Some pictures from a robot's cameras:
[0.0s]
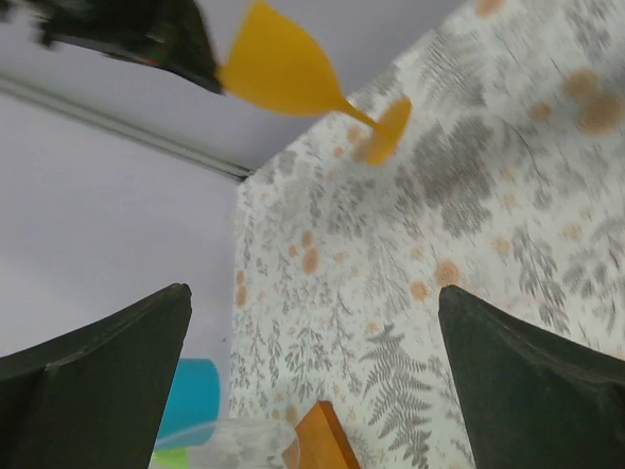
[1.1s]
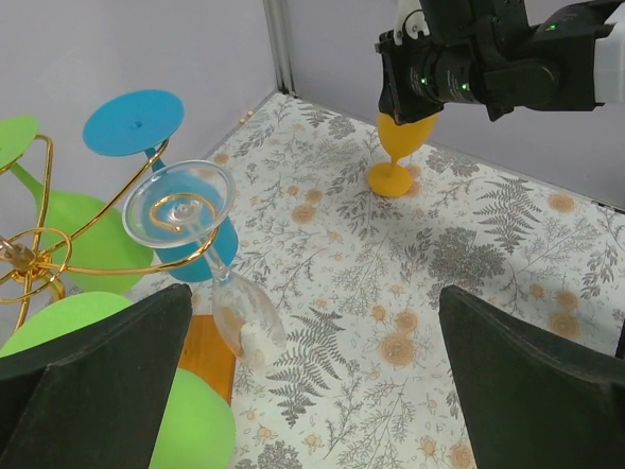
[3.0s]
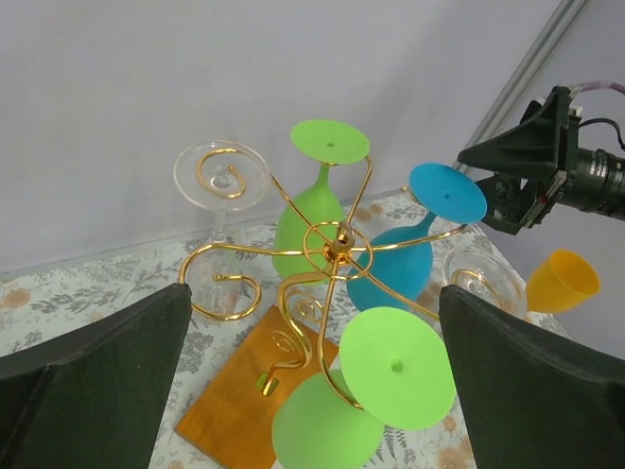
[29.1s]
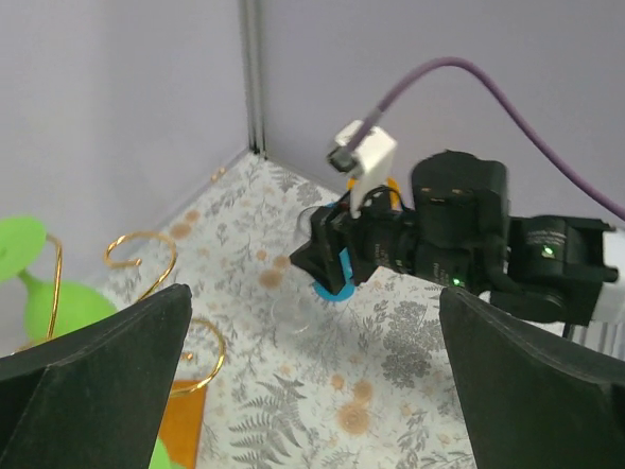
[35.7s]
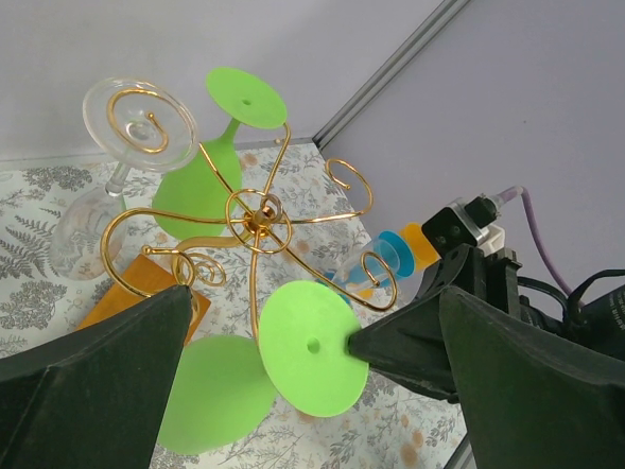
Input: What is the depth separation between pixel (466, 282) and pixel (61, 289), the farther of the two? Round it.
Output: roughly 23 cm
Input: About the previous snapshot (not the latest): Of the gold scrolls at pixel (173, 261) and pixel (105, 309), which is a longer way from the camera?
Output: the gold scrolls at pixel (173, 261)
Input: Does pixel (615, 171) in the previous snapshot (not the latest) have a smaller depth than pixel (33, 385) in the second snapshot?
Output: no
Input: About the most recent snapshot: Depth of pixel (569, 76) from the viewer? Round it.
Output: roughly 67 cm
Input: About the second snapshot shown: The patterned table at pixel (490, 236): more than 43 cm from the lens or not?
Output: yes
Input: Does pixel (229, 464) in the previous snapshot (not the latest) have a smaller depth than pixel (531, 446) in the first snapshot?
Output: no
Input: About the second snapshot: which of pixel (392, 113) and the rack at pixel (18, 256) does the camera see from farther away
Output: pixel (392, 113)
